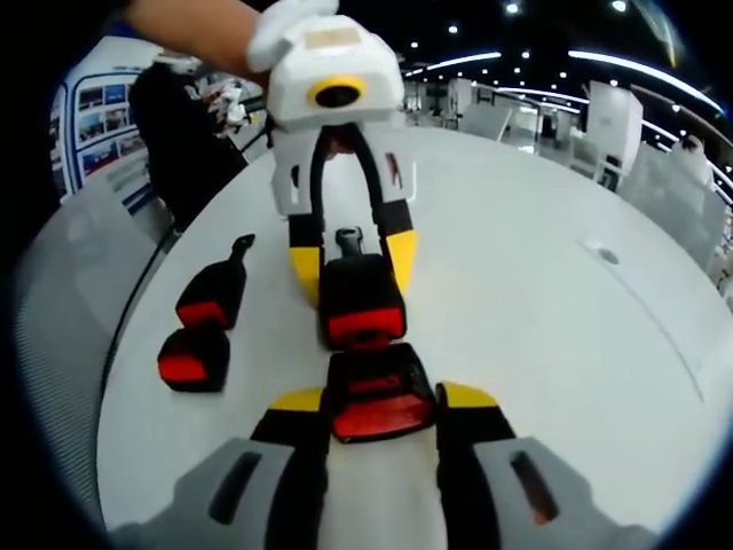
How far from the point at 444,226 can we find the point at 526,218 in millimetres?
139

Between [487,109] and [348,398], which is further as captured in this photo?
[487,109]

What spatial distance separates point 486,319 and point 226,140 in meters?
1.119

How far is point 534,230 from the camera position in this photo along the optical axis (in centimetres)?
26.3

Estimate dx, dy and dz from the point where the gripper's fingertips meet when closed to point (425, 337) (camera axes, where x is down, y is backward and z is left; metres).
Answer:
(-0.024, -0.029, -0.030)

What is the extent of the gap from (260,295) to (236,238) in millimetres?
140

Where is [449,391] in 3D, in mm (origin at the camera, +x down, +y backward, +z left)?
(47, -92, -32)

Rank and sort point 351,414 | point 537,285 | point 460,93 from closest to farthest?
1. point 351,414
2. point 537,285
3. point 460,93

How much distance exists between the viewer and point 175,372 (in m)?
0.105

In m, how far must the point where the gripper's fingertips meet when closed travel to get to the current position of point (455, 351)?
0.054

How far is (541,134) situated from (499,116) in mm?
5005

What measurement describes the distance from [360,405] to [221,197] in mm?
564

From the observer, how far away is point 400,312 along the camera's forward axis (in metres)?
0.136

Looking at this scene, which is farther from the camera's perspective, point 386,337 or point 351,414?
point 386,337

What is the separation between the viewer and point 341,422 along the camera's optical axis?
0.297ft

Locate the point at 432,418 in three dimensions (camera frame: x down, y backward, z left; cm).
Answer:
(6.2, -9.4, -2.6)

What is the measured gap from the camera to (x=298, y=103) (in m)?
0.092

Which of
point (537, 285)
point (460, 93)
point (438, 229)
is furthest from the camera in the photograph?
point (460, 93)

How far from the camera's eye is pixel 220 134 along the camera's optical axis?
72.0cm

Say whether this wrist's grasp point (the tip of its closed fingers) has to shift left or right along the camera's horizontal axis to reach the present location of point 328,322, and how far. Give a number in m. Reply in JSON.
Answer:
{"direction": "left", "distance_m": 0.030}

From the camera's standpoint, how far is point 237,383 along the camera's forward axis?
13.0cm

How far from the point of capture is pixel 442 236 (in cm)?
25.2

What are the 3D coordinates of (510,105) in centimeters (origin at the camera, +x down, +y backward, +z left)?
(-410.2, -389.8, -318.4)

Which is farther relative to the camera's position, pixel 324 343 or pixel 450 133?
pixel 450 133

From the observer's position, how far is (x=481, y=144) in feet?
2.661

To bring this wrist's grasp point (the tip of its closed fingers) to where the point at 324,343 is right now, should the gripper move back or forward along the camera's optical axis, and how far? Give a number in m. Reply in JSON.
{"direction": "forward", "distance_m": 0.030}

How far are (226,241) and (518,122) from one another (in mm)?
6228
